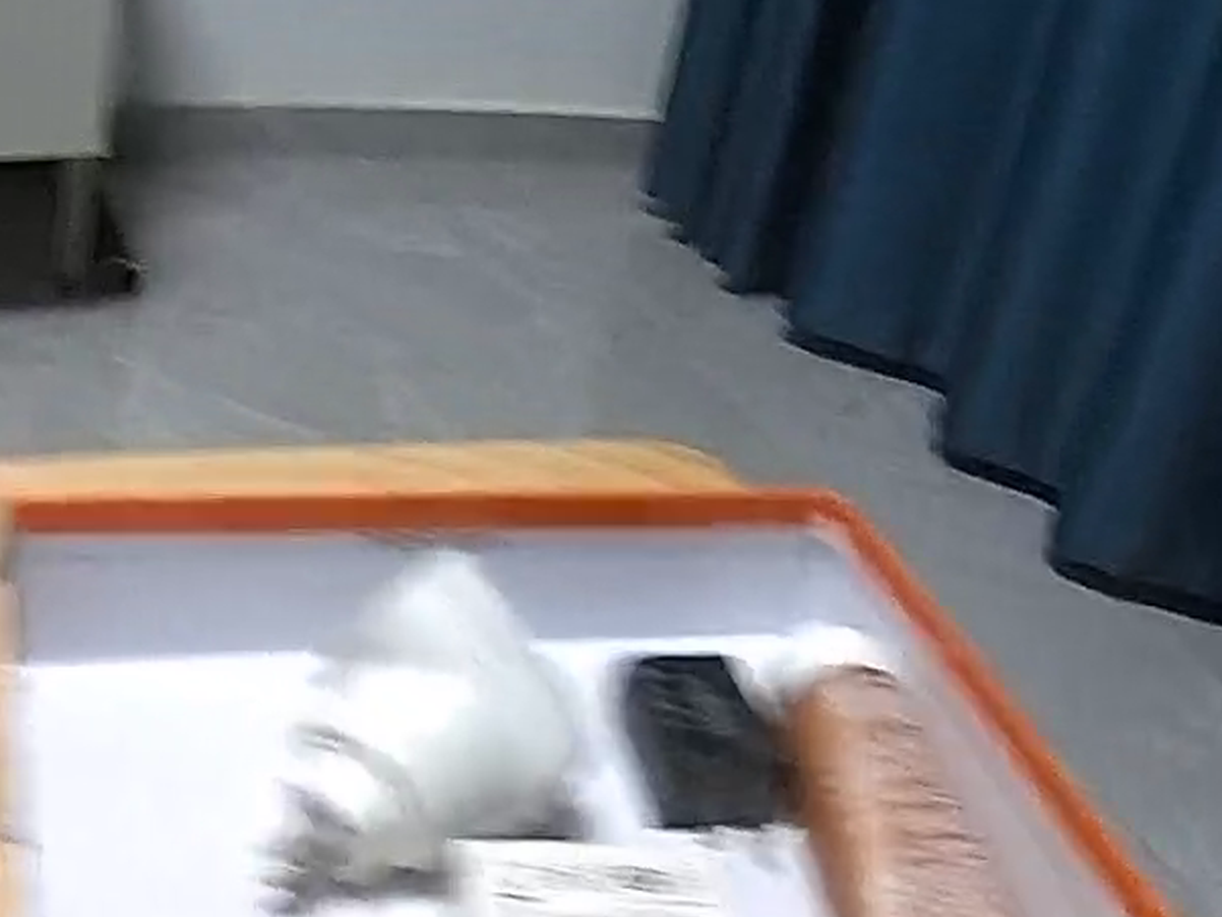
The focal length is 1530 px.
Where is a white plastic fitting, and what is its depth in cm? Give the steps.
Location: (444, 730)
Opposite edges: (285, 765), (553, 669)
Apparent size = √((553 − 285)² + (765 − 669)²) = 285 px
Actual size ≈ 6.3 cm
Depth = focal length × actual size ÷ apparent size = 1530 × 6.3 ÷ 285 = 33.8 cm
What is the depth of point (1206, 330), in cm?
115.7
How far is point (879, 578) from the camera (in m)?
0.406
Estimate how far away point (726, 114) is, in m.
1.720
